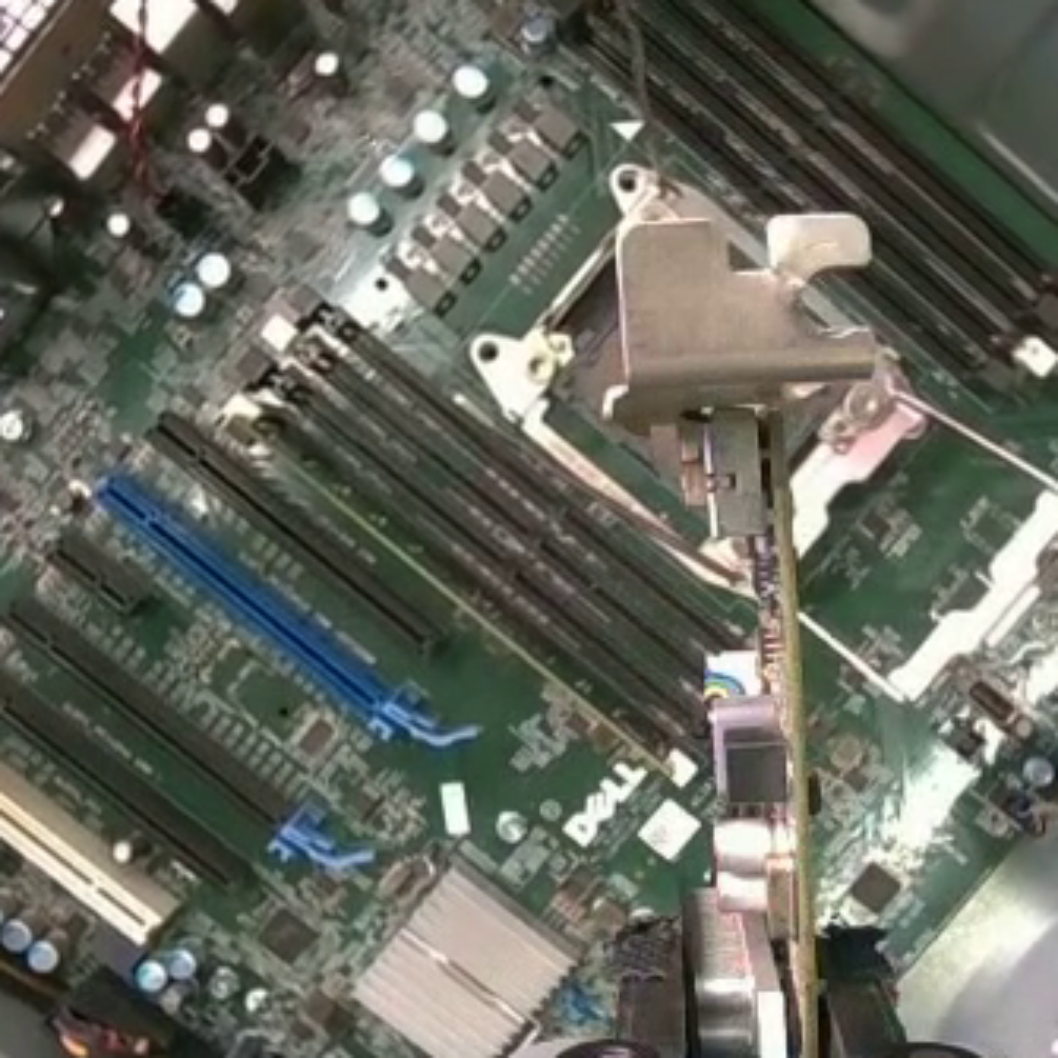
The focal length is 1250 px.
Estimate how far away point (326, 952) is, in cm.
33.0
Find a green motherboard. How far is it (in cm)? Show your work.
Pixel: (304, 437)
Endpoints: (91, 228), (978, 883)
Span in pixels = √((978 - 91)² + (883 - 228)²) = 1103 px
Physical span ≈ 28.6 cm
Depth = focal length × physical span / span in pixels = 1250 × 28.6 / 1103 = 32.4 cm
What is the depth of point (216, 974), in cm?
33.0
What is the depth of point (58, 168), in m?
0.301
